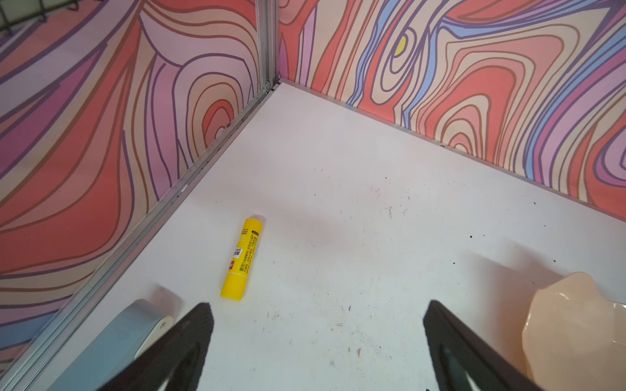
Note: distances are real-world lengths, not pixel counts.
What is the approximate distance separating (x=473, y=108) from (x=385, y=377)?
1.553 feet

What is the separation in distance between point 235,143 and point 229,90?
12.2 cm

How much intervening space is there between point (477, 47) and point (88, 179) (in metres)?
0.607

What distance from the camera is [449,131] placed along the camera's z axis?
0.494 m

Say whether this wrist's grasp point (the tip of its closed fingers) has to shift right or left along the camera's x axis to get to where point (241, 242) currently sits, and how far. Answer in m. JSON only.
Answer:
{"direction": "left", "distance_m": 0.096}

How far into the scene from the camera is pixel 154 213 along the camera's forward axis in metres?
0.360

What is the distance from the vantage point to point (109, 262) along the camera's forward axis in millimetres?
312

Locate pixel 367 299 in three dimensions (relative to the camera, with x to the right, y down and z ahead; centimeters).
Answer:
(7.2, 13.7, 29.9)

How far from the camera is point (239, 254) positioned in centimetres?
27.9

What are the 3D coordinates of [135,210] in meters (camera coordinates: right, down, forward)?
(-0.277, 0.026, 0.337)

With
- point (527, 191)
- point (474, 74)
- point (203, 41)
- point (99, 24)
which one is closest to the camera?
point (99, 24)

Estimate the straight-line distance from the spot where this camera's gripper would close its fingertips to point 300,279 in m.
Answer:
0.214

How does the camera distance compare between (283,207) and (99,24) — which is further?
(283,207)

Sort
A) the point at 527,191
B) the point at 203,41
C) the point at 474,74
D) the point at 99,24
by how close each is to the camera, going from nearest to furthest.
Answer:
the point at 99,24 → the point at 203,41 → the point at 474,74 → the point at 527,191

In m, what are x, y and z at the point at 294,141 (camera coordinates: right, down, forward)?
(-0.039, -0.092, 0.425)

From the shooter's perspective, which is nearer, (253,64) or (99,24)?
(99,24)

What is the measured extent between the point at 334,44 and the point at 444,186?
35.0 cm

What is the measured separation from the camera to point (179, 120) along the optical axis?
0.353m

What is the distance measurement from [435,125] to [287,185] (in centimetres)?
36.7

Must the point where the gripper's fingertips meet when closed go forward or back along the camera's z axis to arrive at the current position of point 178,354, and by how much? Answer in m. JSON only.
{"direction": "back", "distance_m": 0.022}

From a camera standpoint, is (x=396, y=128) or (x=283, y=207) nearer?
(x=283, y=207)

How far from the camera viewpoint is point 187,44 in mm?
317

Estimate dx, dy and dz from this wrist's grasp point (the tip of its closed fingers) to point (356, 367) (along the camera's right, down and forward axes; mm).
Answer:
(50, 143, 165)

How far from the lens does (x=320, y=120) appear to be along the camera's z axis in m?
0.467

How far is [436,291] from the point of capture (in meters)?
0.318

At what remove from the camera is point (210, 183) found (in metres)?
0.352

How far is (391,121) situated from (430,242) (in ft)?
0.952
